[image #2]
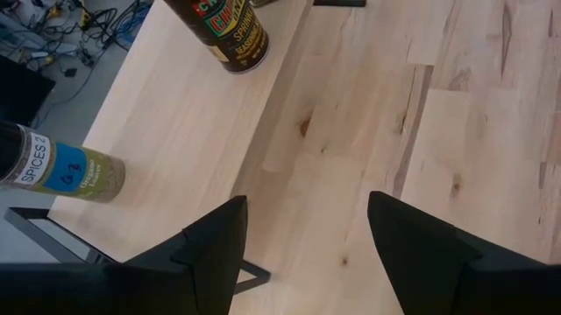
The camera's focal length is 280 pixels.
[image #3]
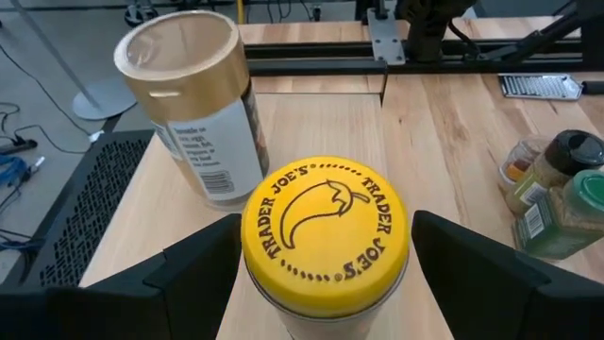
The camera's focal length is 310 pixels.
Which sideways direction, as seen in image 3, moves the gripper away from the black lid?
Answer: left
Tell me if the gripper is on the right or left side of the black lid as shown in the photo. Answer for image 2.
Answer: right
